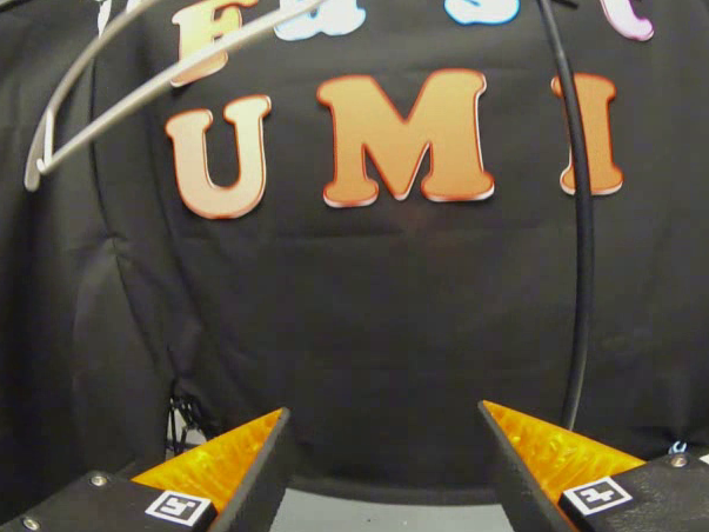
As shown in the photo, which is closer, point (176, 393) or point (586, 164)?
point (586, 164)

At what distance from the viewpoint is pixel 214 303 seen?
39.23 inches

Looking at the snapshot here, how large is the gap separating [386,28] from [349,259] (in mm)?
663

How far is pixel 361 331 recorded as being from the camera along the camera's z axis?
0.917 metres

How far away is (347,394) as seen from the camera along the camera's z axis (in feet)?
3.192

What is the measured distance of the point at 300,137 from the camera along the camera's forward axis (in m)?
0.839

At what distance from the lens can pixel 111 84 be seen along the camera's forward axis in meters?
0.902

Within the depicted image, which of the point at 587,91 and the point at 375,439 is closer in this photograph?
the point at 587,91

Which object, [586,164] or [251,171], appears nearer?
[586,164]

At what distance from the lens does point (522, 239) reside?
2.581ft

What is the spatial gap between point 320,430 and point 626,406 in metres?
0.917

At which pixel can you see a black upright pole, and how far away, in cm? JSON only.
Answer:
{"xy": [582, 252], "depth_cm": 32.7}

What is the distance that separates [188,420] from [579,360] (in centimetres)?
115.8

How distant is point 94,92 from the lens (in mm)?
915

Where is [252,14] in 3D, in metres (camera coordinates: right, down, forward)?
(-0.308, -0.799, 0.810)

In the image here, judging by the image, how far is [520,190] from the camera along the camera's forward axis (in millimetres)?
765

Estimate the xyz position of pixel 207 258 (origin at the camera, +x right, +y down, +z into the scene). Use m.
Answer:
(-0.402, -0.018, 0.971)

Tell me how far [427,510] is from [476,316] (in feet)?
2.682

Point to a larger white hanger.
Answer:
(171, 40)
